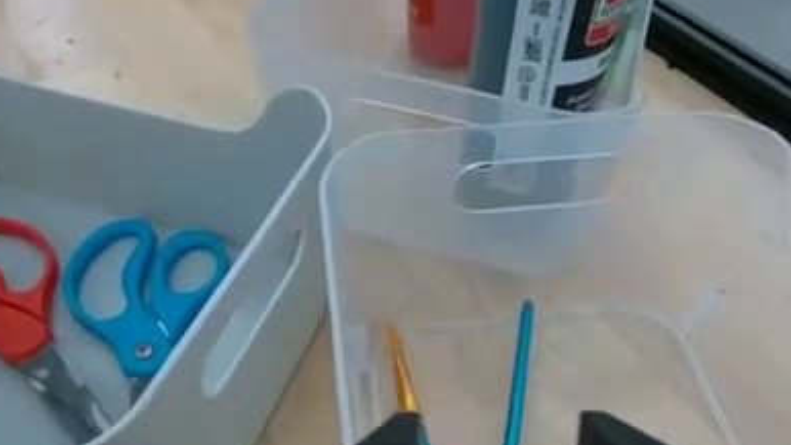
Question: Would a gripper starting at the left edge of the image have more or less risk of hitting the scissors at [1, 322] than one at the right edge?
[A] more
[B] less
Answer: A

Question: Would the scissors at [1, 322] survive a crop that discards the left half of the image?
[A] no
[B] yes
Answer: A

